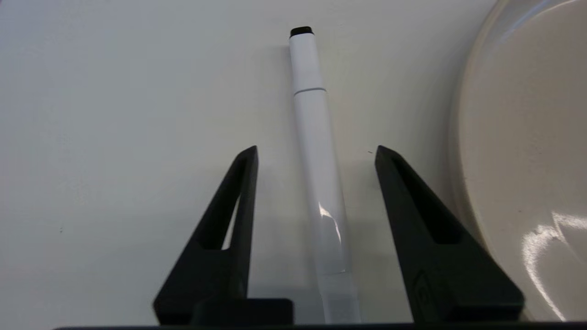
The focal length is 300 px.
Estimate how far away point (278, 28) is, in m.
0.173
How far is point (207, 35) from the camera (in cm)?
17.6
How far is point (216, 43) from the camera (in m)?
0.173
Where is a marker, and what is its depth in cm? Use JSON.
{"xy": [337, 289], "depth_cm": 12.0}
